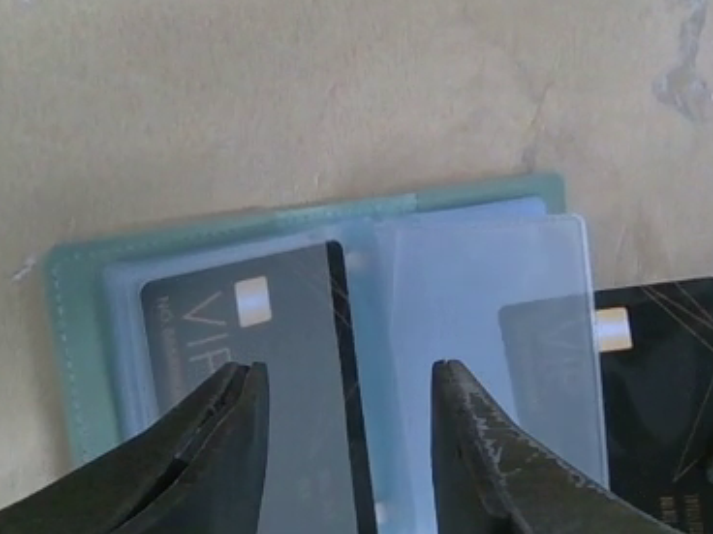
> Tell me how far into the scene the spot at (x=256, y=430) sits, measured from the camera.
5.3 inches
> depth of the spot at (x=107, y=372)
7.3 inches
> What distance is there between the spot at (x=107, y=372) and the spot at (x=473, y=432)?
4.2 inches
